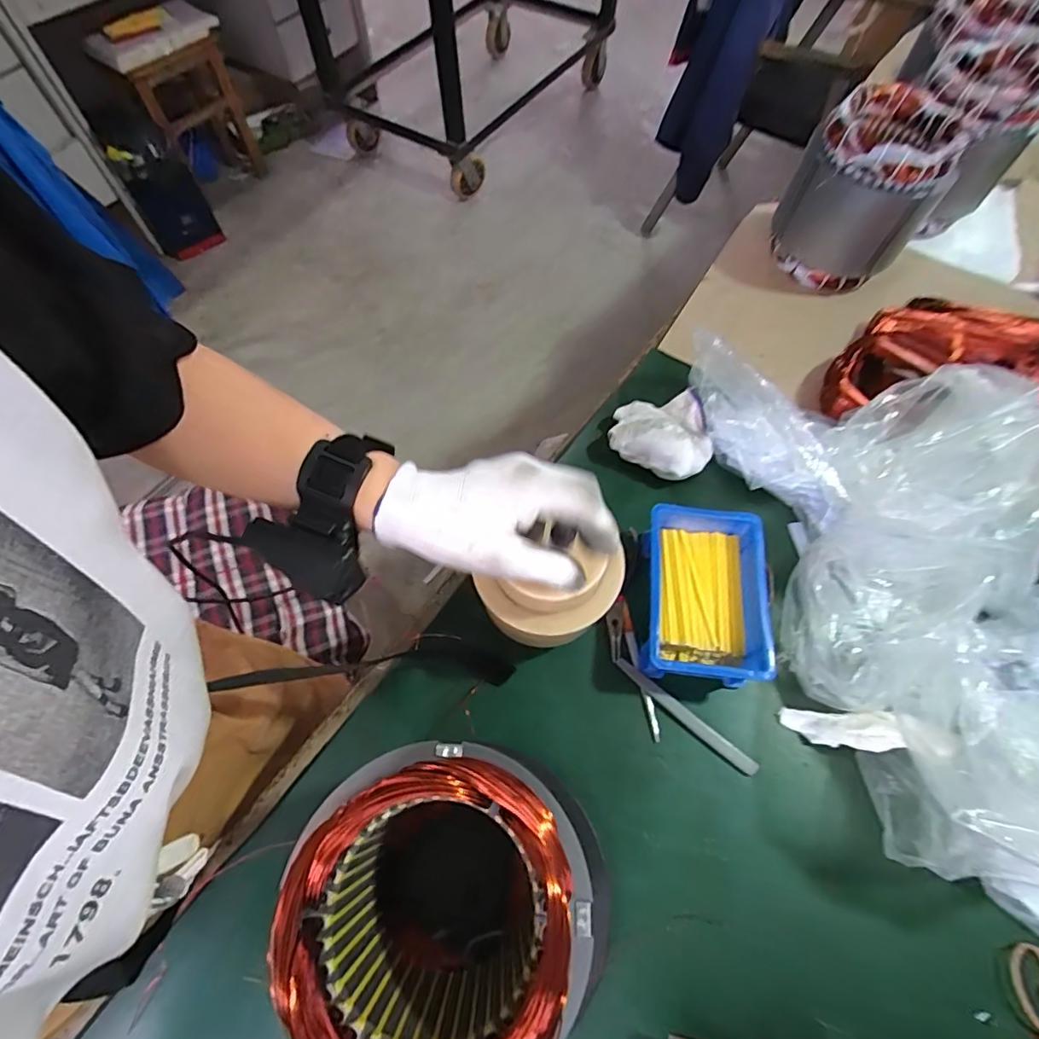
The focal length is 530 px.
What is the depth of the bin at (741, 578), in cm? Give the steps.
Edges: (722, 510), (723, 686)
Real size ≈ 15.3 cm
Size in pixels = √((723 − 722)² + (686 − 510)²) = 176 px
Depth = focal length × real size / size in pixels = 530 × 15.3 / 176 = 46.1 cm
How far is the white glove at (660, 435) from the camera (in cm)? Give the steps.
Edges: (607, 439), (710, 439)
Real size ≈ 10.6 cm
Size in pixels = 710 − 607 = 103 px
Depth = focal length × real size / size in pixels = 530 × 10.6 / 103 = 54.5 cm
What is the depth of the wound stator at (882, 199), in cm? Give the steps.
Edges: (931, 95), (793, 280)
Real size ≈ 28.0 cm
Size in pixels = √((931 − 793)² + (280 − 95)²) = 231 px
Depth = focal length × real size / size in pixels = 530 × 28.0 / 231 = 64.2 cm
